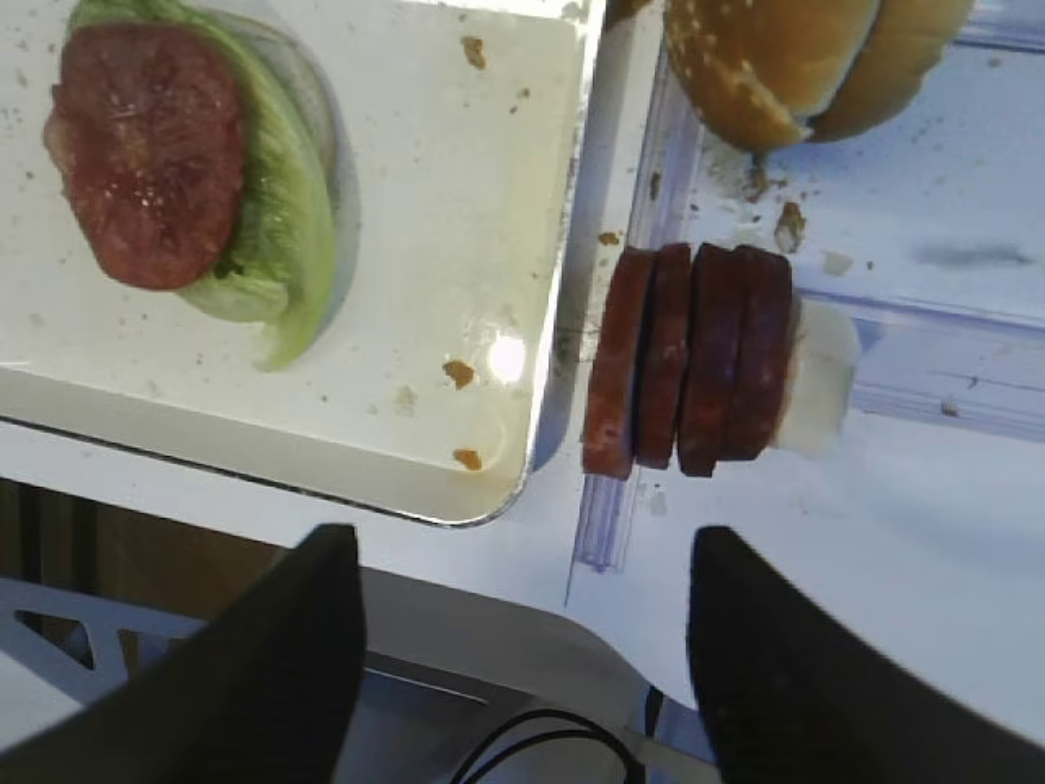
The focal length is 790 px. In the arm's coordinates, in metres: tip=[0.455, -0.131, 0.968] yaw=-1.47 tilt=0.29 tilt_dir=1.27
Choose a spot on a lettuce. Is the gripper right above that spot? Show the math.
Lettuce: at (273, 273)
Where the gripper would land: (610, 422)
Gap right in the picture ~ -0.121 m
Gap up in the picture ~ 0.023 m
Picture right, in the arm's axes = (cos(yaw), sin(yaw)) = (cos(-1.47), sin(-1.47)) = (0.101, -0.995)
Picture up, in the arm's axes = (-sin(yaw), cos(yaw)) = (0.995, 0.101)
Move = gap right * picture right + gap up * picture up = -0.121 * (0.101, -0.995) + 0.023 * (0.995, 0.101) = (0.011, 0.123) m
Goal = tip + move = (0.455, -0.131) + (0.011, 0.123) = (0.466, -0.008) m
Distance to move = sqrt(0.011**2 + 0.123**2) = 0.123 m
Lined up (within 0.02 m)? 0.123 >= 0.02, so no
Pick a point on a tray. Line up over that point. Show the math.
Tray: at (459, 154)
Where the gripper would land: (610, 422)
Gap right in the picture ~ -0.065 m
Gap up in the picture ~ 0.062 m
Picture right, in the arm's axes = (cos(yaw), sin(yaw)) = (cos(-1.47), sin(-1.47)) = (0.101, -0.995)
Picture up, in the arm's axes = (-sin(yaw), cos(yaw)) = (0.995, 0.101)
Move = gap right * picture right + gap up * picture up = -0.065 * (0.101, -0.995) + 0.062 * (0.995, 0.101) = (0.055, 0.071) m
Goal = tip + move = (0.455, -0.131) + (0.055, 0.071) = (0.510, -0.060) m
Distance to move = sqrt(0.055**2 + 0.071**2) = 0.090 m
Lined up to begin with (within 0.02 m)? 0.090 >= 0.02, so no
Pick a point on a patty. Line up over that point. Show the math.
Patty: at (147, 138)
Where the gripper would land: (610, 422)
Gap right in the picture ~ -0.151 m
Gap up in the picture ~ 0.065 m
Picture right, in the arm's axes = (cos(yaw), sin(yaw)) = (cos(-1.47), sin(-1.47)) = (0.101, -0.995)
Picture up, in the arm's axes = (-sin(yaw), cos(yaw)) = (0.995, 0.101)
Move = gap right * picture right + gap up * picture up = -0.151 * (0.101, -0.995) + 0.065 * (0.995, 0.101) = (0.049, 0.157) m
Goal = tip + move = (0.455, -0.131) + (0.049, 0.157) = (0.504, 0.026) m
Distance to move = sqrt(0.049**2 + 0.157**2) = 0.164 m
Lined up to begin with (within 0.02 m)? 0.164 >= 0.02, so no
